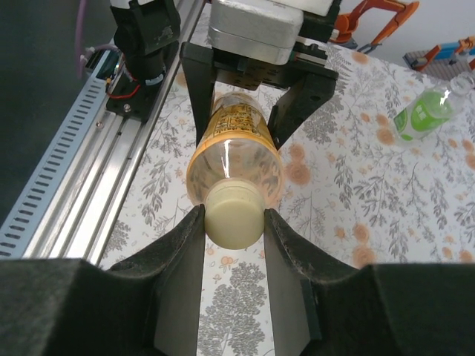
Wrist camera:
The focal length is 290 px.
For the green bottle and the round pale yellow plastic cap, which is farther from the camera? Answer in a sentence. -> The green bottle is deeper.
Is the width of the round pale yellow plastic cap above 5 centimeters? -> No
